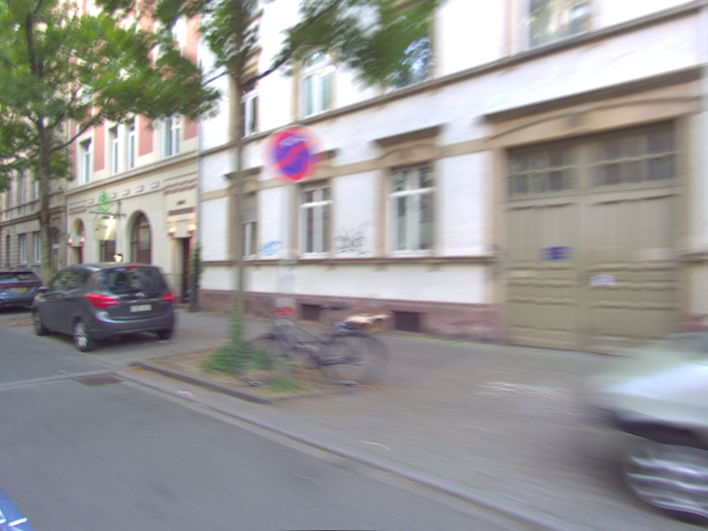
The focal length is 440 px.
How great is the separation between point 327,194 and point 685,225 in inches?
287

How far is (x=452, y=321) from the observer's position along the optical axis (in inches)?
329

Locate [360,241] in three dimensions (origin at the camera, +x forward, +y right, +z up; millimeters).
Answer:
(9726, 144, 516)

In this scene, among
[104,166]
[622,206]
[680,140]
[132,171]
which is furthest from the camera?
[104,166]

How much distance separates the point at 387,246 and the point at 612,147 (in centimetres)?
443

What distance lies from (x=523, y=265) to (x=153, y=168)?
12.9 metres

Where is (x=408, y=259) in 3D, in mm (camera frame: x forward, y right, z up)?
(8910, 1083, 108)

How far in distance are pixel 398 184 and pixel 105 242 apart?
582 inches

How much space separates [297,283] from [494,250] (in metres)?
4.94

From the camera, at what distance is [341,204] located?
33.1ft

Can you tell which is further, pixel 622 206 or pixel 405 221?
pixel 405 221

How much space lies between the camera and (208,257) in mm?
13342

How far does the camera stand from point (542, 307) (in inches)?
300

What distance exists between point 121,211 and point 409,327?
13306 millimetres

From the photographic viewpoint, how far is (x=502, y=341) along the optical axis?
801 centimetres

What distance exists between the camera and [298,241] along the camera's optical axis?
36.3ft

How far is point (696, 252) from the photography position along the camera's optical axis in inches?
243

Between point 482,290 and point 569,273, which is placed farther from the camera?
point 482,290

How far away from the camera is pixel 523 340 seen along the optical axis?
7773 mm

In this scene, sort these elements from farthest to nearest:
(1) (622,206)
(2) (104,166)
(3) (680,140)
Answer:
(2) (104,166) > (1) (622,206) > (3) (680,140)

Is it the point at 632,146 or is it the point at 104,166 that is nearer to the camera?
the point at 632,146

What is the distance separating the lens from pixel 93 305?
7503 millimetres

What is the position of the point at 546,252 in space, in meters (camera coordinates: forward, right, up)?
(7.62, 3.24, 0.21)
